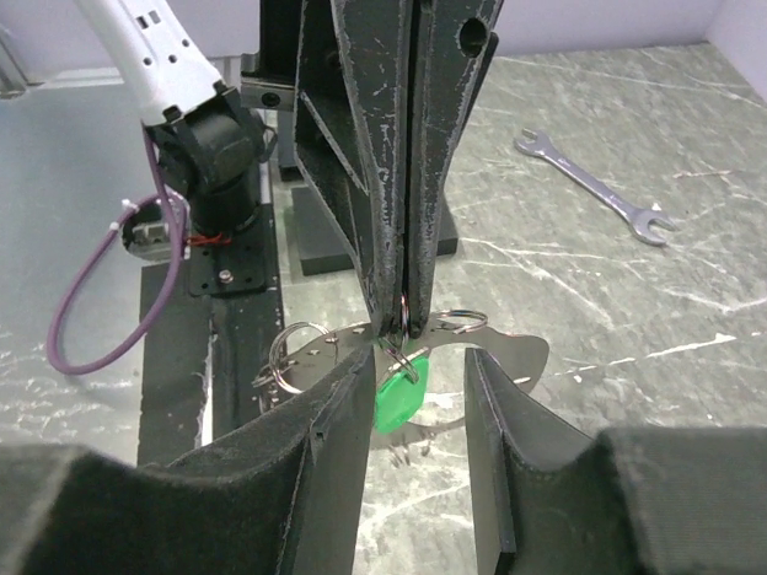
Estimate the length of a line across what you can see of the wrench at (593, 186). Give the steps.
Physical span ≈ 19.4 cm
Opposite edges: (519, 137), (649, 224)
Span in the image = √((649 − 519)² + (224 − 137)²) = 156 px
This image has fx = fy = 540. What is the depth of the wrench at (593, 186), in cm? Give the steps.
Depth = focal length × physical span / span in the image = 540 × 19.4 / 156 = 67.2 cm
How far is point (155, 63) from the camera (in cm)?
40.3
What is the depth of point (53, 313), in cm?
48.0
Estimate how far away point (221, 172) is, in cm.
45.7
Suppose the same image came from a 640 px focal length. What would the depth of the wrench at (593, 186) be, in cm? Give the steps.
Depth = focal length × physical span / span in the image = 640 × 19.4 / 156 = 79.6 cm
